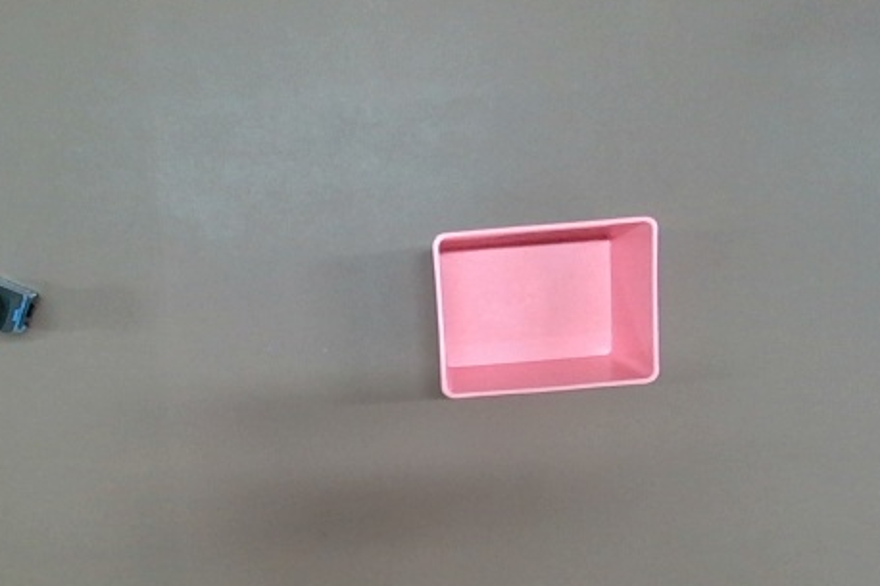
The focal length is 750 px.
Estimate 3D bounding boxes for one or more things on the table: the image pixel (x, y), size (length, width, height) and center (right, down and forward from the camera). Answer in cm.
1. pink plastic bin: [567, 306]; [14.1, 11.1, 5.5]; [7.1, 1.0, 54.3] cm

